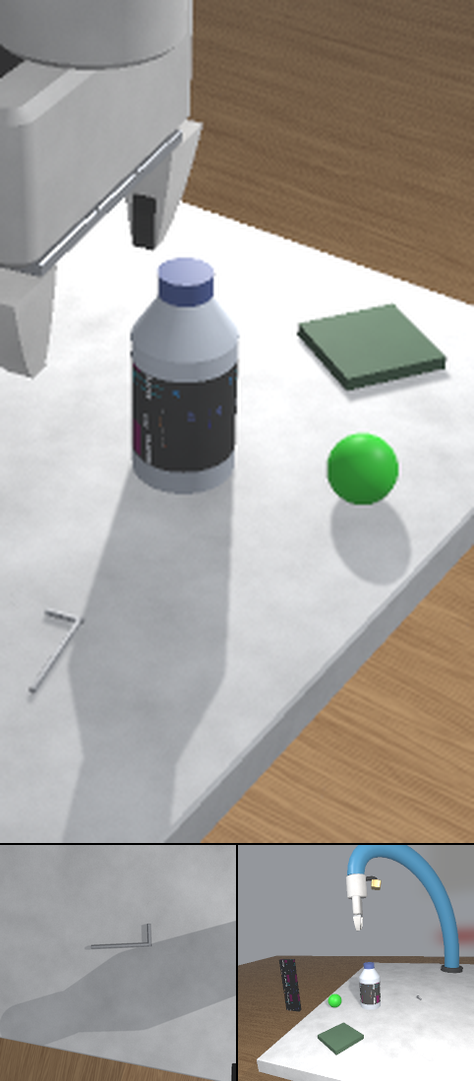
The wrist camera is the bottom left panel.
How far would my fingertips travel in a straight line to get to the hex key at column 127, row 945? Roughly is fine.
About 21 centimetres.
